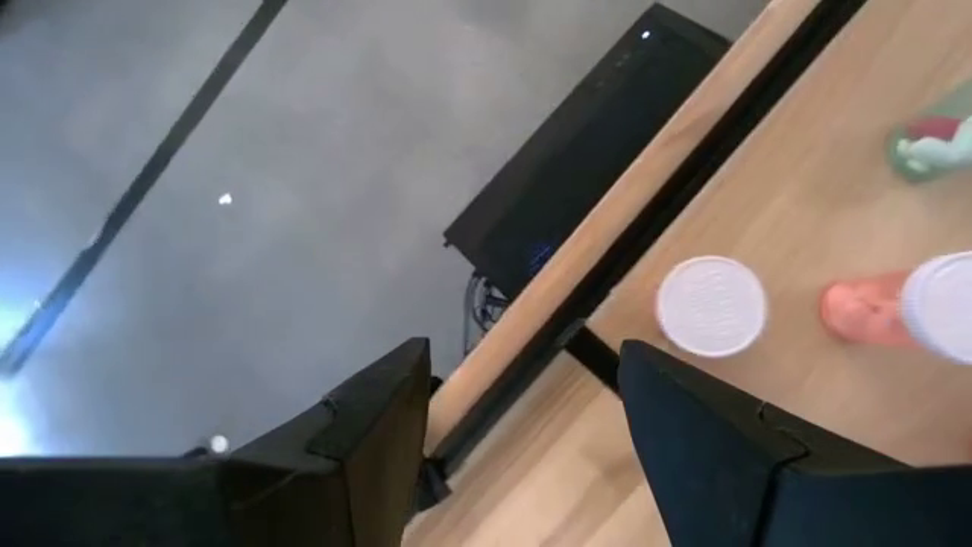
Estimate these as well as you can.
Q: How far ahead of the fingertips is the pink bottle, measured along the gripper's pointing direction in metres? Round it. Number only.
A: 0.04
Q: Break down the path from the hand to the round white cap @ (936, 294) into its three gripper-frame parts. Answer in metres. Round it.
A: right: 0.09, up: 0.01, forward: 0.01
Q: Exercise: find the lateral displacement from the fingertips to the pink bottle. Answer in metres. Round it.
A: right: 0.11
